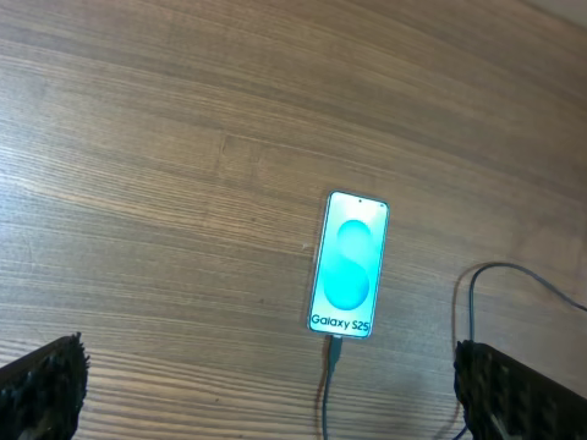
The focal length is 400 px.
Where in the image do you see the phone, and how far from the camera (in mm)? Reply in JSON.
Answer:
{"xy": [349, 264], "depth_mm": 416}

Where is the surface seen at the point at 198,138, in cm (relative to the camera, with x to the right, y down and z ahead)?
(-9.3, -8.0, 38.6)

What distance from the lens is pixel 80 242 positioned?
0.345m

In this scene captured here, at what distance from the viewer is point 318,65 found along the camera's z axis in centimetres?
43.2

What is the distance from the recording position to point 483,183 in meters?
0.490

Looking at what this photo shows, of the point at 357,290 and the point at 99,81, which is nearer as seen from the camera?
the point at 99,81

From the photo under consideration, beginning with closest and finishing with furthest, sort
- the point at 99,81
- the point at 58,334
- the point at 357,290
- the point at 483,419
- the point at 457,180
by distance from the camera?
the point at 483,419 → the point at 58,334 → the point at 99,81 → the point at 357,290 → the point at 457,180

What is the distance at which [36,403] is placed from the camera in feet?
0.250

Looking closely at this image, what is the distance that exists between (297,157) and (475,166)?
22.7 centimetres

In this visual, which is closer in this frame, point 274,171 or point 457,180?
point 274,171

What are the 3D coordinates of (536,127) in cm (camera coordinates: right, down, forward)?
(31.6, -12.0, 52.4)

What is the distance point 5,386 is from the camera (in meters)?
0.068

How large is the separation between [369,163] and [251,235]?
15.6 centimetres

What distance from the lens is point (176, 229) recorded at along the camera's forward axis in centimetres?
37.2

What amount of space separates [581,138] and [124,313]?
24.03 inches

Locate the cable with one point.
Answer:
[329, 379]

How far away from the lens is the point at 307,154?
420 millimetres

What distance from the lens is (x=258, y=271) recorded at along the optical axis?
1.294 ft

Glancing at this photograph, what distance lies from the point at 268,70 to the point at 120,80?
14.7cm
